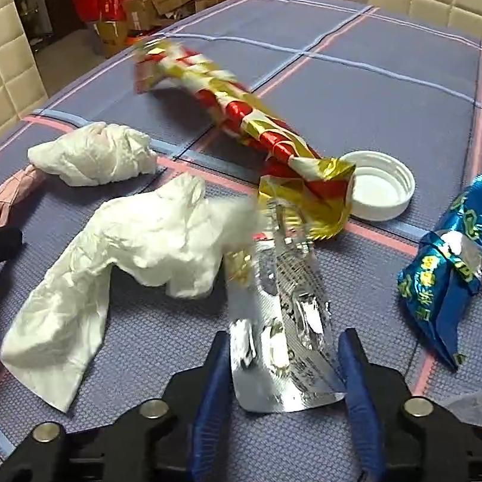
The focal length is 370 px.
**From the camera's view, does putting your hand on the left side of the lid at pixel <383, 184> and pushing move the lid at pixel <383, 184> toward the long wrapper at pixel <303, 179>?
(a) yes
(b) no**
(b)

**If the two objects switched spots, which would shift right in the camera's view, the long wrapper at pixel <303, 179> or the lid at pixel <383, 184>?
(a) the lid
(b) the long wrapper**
(b)

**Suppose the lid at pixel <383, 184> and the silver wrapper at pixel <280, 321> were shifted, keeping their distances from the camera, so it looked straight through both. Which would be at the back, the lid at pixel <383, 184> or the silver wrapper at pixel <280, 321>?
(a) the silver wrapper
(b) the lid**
(b)

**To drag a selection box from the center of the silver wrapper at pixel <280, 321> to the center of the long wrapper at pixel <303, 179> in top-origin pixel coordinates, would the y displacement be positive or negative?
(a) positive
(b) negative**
(b)

